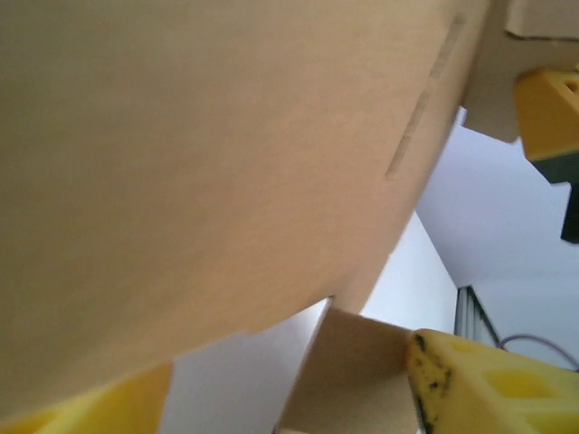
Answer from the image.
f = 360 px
Q: Please tell me the depth of pixel (x=254, y=374) as seen from the camera. I need it in millimeters. A rough figure will do.
A: Depth: 210 millimeters.
Q: How far would I have to move to get from pixel (x=485, y=277) to pixel (x=571, y=169) in a straight line (millimeters)? A rough figure will do.
A: Approximately 615 millimeters.
Q: Which is farther from the spot the photo was taken from, pixel (x=421, y=359) or pixel (x=286, y=337)?
A: Pixel (x=286, y=337) lies farther out.
